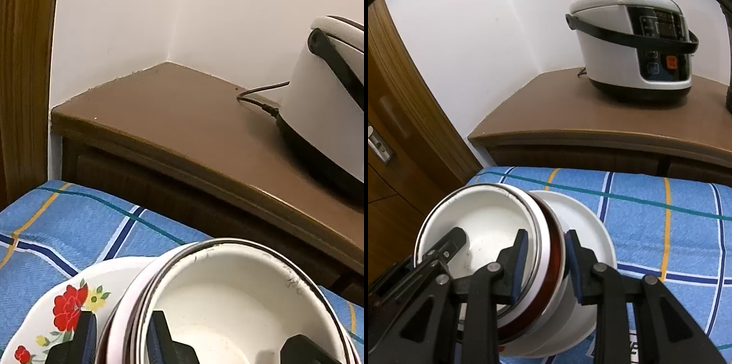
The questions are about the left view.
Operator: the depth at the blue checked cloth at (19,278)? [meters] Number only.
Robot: 0.170
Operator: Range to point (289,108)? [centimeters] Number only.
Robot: 35.9
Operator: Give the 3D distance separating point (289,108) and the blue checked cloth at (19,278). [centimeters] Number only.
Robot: 35.2
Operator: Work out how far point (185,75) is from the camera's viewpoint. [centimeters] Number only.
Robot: 54.4
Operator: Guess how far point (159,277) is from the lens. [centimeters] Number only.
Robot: 9.8
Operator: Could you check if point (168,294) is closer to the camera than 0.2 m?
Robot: yes
